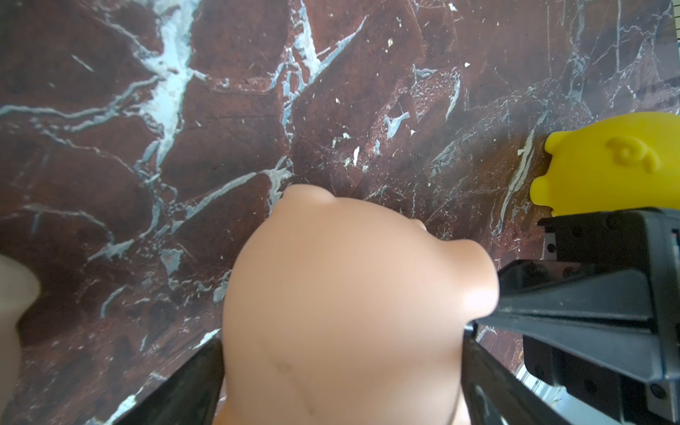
planar gripper move to the yellow piggy bank ... 0.21 metres to the right, 0.03 metres up.
TCP to the yellow piggy bank along tool axis ... 0.12 metres.
